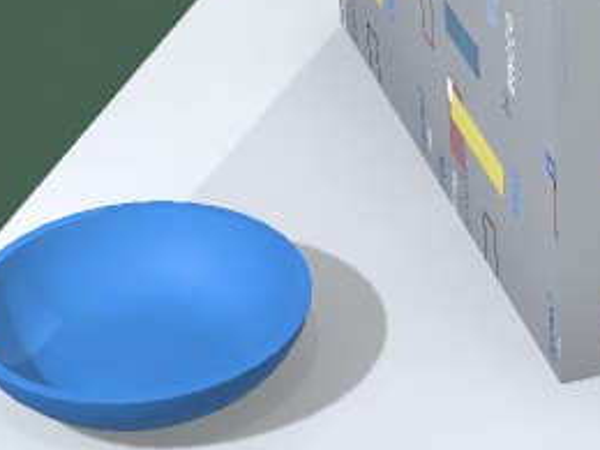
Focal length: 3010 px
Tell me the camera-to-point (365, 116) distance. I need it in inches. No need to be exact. Estimated at 32 inches.
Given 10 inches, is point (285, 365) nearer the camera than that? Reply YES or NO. NO
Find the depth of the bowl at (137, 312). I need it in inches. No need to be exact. About 29 inches from the camera.
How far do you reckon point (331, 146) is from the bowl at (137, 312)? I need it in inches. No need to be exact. I get 4 inches.
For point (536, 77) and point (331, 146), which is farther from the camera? It would be point (331, 146).
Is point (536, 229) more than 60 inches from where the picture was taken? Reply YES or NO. NO
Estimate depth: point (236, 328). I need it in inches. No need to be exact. Close to 28 inches.
